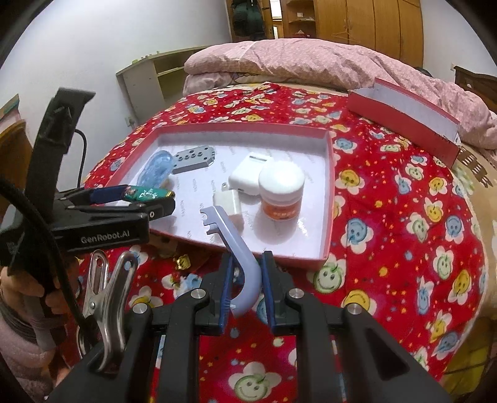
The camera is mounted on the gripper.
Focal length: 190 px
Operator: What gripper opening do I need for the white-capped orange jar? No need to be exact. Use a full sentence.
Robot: The real-world width of the white-capped orange jar is close to 0.04 m.
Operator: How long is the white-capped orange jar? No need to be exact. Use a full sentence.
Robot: Lengthwise, the white-capped orange jar comes in at around 0.05 m.
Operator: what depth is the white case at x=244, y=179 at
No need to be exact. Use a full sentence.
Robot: The white case at x=244, y=179 appears at a camera distance of 0.20 m.
